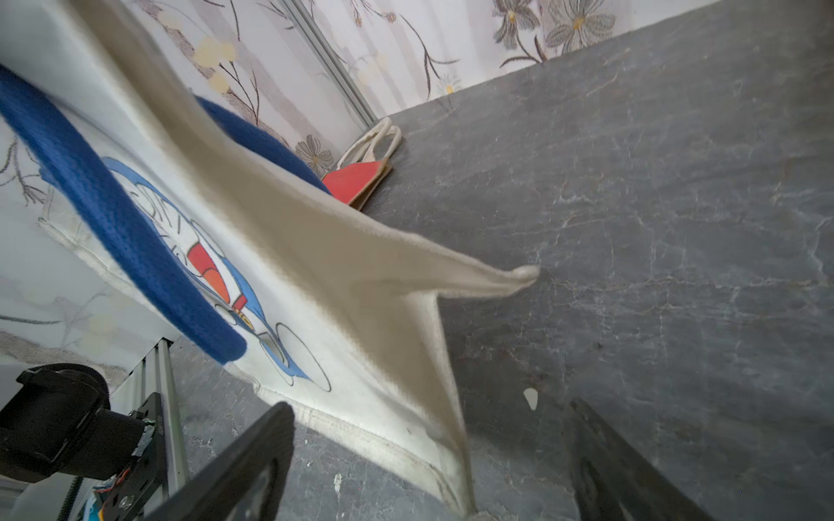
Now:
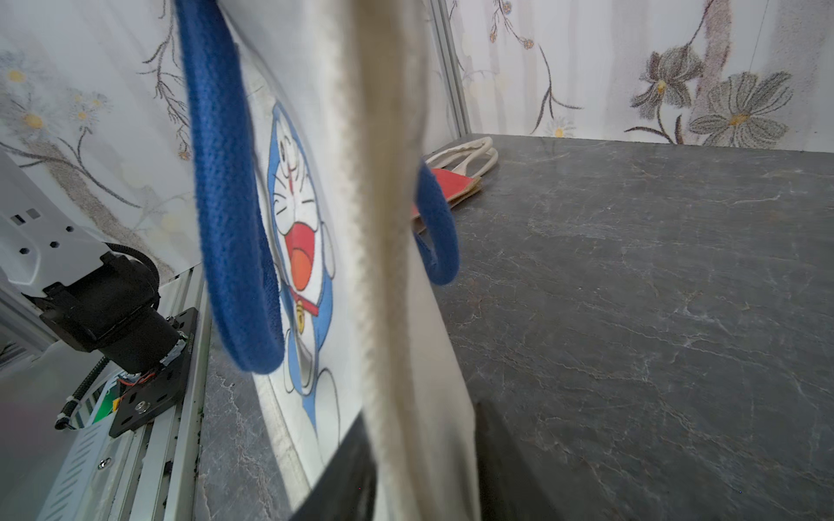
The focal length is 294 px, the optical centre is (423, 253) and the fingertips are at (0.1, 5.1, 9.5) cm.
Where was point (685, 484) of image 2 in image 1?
[574, 330]
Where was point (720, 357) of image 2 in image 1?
[588, 223]
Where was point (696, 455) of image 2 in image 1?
[579, 305]
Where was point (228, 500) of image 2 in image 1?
out of view
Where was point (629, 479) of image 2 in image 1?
[536, 347]
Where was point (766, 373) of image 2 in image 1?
[619, 220]
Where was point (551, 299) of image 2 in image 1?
[462, 236]
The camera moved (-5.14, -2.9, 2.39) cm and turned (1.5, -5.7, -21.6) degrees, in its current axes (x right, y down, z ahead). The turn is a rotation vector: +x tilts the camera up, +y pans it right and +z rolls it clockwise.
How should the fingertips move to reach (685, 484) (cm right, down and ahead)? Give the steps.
Match in image 1: (574, 330)
Lens distortion: small
Without the rotation = (574, 330) rotated by (-1.5, 5.7, 21.6) degrees = (570, 402)
Shift in x = 570 − 685 = -115 px
Pixels from centre = 570 − 423 = 147 px
Depth = (focal length × move right − pixels from centre × move ahead) ÷ shift = (294 × (-5.14) − 147 × 2.39) ÷ (-115) = (-1511.16 − 351.33) ÷ (-115) = -1862.49 ÷ (-115) = 16.2 cm
Right of the camera ≈ 14.5 cm
Down from the camera ≈ 12.0 cm
Offset = (right, down, depth) − fingertips = (14.5, 12.0, 16.2) − (0.1, 5.1, 9.5) = (14.4, 6.9, 6.7) cm
Between the fingers? no
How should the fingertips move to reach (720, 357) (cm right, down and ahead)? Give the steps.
Match in image 1: (588, 223)
Lens distortion: small
Without the rotation = (588, 223) rotated by (-1.5, 5.7, 21.6) degrees = (626, 301)
Shift in x = 626 − 720 = -94 px
Pixels from centre = 626 − 423 = 203 px
Depth = (focal length × move right − pixels from centre × move ahead) ÷ shift = (294 × (-5.14) − 203 × 2.39) ÷ (-94) = (-1511.16 − 485.17) ÷ (-94) = -1996.33 ÷ (-94) = 21.2 cm
Right of the camera ≈ 21.5 cm
Down from the camera ≈ 7.1 cm
Offset = (right, down, depth) − fingertips = (21.5, 7.1, 21.2) − (0.1, 5.1, 9.5) = (21.4, 2.0, 11.7) cm
Between the fingers? no
